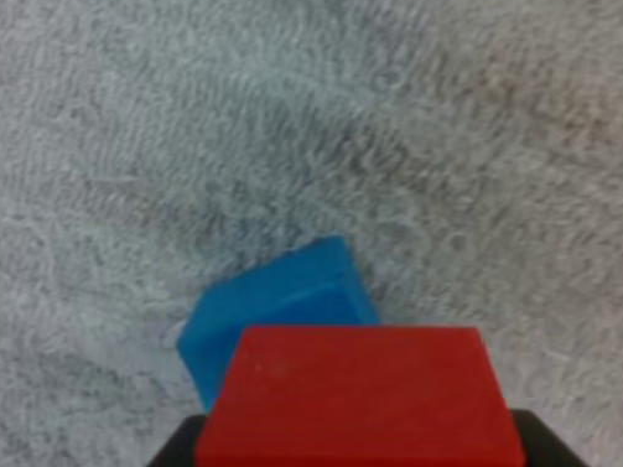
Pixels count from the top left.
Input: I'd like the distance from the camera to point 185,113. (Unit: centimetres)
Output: About 17.7 centimetres.
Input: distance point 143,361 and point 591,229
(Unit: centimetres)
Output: I get 11.8 centimetres.
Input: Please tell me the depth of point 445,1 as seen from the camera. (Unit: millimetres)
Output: Maybe 171 millimetres.
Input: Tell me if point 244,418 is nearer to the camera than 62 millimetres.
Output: Nope
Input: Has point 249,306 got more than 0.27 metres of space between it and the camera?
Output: Nope
